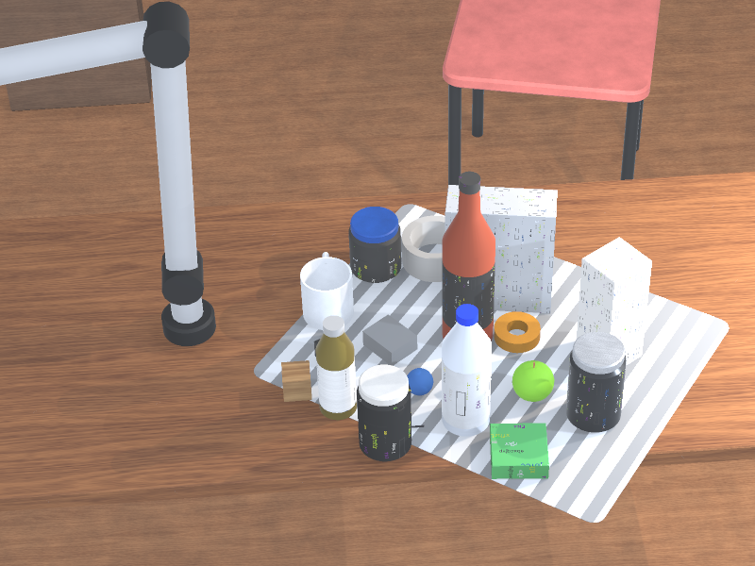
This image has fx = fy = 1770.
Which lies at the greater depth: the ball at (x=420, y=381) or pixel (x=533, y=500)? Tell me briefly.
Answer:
Looks like pixel (x=533, y=500).
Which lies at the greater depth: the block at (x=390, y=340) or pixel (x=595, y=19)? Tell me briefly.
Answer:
Looks like pixel (x=595, y=19).
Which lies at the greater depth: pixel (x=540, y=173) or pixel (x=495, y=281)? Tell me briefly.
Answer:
Looks like pixel (x=540, y=173).
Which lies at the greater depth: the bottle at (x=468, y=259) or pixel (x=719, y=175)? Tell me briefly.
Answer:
Looks like pixel (x=719, y=175).
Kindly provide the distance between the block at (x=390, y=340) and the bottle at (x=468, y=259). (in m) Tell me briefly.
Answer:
Looks like 0.19 m.
